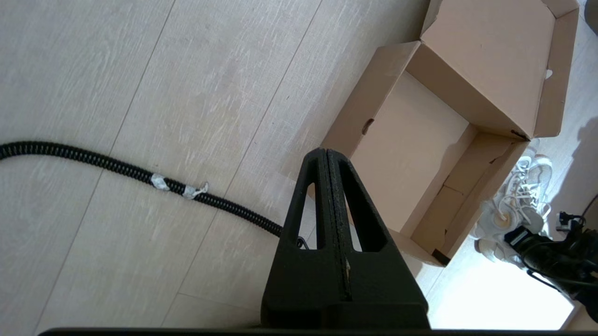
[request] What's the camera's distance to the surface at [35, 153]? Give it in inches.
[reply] 19
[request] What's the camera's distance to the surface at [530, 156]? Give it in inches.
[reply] 28
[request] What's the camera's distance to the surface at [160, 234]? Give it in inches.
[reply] 23
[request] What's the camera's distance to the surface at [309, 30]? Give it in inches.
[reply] 22
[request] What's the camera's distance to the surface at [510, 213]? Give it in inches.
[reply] 26
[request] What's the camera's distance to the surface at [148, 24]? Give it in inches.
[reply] 19
